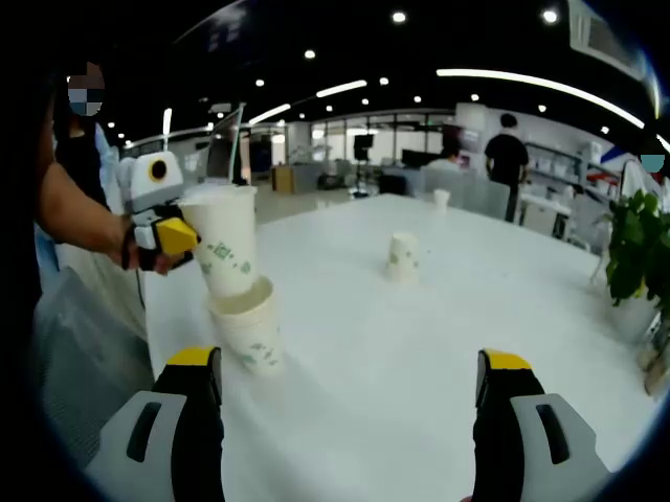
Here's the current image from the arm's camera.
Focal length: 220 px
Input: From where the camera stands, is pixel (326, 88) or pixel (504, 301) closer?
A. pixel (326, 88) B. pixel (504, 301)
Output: B. pixel (504, 301)
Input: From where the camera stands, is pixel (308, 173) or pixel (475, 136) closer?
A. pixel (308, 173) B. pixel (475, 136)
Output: B. pixel (475, 136)
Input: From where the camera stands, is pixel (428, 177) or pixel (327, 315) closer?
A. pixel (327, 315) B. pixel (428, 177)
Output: A. pixel (327, 315)
